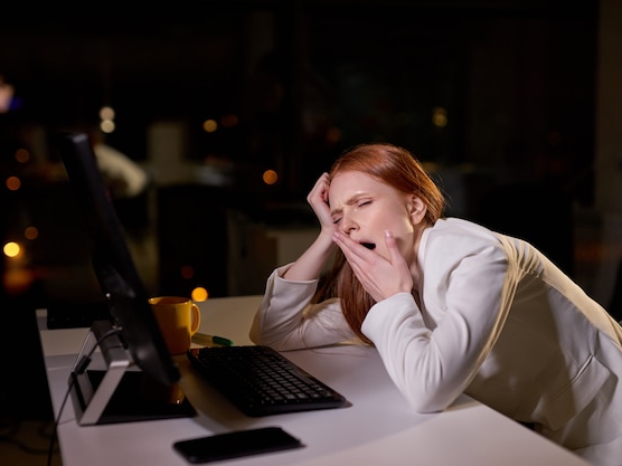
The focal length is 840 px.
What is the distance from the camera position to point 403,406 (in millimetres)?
1314

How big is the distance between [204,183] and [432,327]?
330 centimetres

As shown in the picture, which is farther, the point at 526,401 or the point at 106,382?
the point at 526,401

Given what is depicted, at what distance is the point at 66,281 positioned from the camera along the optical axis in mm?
4380

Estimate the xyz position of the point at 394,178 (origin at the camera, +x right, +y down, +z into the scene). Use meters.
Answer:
(0.15, -0.10, 1.52)

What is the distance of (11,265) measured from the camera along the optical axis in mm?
4228

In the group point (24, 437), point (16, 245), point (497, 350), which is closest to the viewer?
point (497, 350)

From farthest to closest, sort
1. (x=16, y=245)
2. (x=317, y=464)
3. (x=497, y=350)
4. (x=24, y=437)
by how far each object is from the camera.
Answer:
(x=16, y=245), (x=24, y=437), (x=497, y=350), (x=317, y=464)

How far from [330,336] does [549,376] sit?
444 millimetres

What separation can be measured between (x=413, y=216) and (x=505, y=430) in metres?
0.48

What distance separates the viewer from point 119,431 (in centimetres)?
119

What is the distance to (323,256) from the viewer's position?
1.71m

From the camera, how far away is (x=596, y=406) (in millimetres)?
1518

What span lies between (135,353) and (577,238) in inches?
167

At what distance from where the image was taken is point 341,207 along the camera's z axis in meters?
1.55

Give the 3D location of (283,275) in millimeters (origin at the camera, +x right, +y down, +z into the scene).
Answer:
(-58, 89, 1768)

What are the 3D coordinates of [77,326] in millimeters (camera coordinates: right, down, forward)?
(-533, 215, 1914)

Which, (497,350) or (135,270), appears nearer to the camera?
(135,270)

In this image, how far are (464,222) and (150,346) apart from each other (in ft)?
2.09

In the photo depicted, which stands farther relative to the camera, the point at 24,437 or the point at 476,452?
the point at 24,437

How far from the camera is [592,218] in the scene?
4994 mm

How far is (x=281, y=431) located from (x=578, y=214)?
424 centimetres

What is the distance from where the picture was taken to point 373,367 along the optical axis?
1.56 metres
